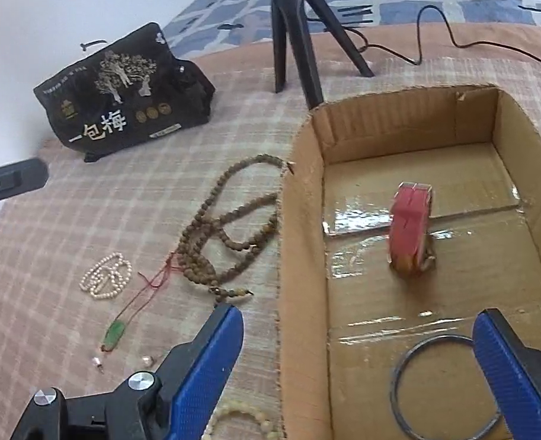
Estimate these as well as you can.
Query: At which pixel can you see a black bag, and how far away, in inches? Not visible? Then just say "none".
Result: (124,97), 16.7 inches
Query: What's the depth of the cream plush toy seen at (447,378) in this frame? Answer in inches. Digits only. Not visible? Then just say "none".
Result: none
